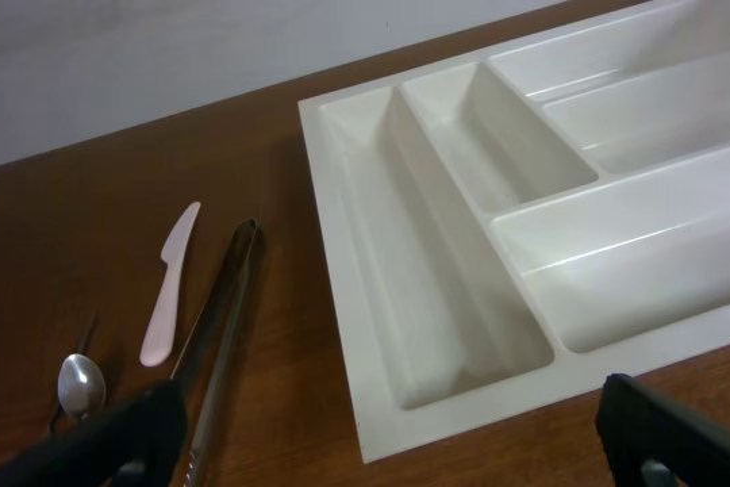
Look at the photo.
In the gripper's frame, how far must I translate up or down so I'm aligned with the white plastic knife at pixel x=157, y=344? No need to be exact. 0.12 meters down
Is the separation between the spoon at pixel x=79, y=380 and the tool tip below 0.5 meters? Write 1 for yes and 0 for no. 1
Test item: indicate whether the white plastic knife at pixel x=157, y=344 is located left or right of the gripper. left
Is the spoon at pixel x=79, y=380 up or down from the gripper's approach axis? down
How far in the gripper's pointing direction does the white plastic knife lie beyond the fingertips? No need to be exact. 0.16 meters
